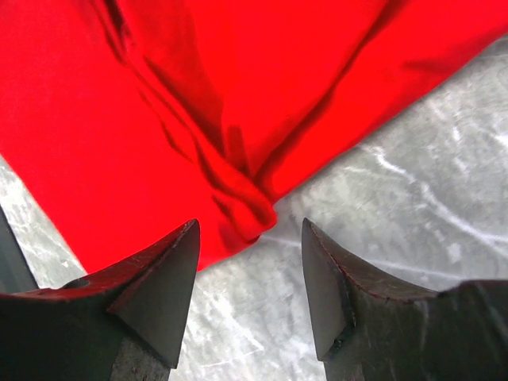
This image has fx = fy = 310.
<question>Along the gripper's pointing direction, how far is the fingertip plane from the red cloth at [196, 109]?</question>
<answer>5.0 cm forward.</answer>
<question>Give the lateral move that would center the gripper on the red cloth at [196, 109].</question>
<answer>For the red cloth at [196, 109]: 2.7 cm to the left.</answer>
